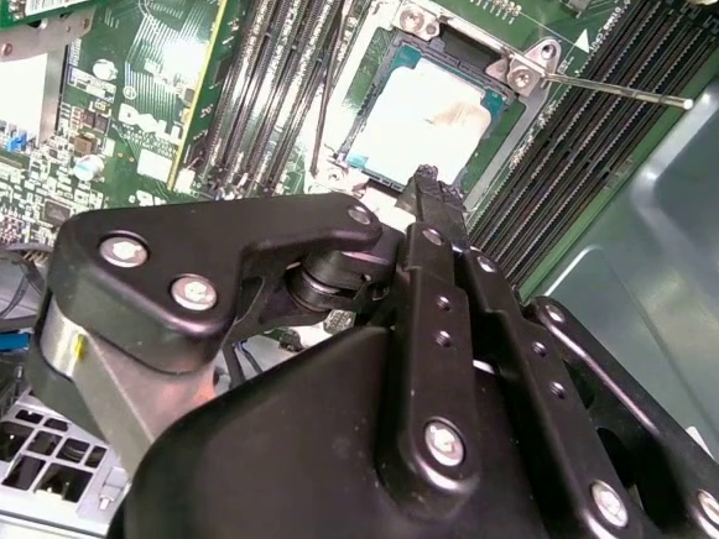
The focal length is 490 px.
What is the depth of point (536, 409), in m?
0.078
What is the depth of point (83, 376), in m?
0.070
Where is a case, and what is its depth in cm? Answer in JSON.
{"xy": [688, 230], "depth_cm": 17.3}
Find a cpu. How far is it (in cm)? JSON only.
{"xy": [422, 125], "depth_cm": 19.1}
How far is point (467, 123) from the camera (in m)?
0.190
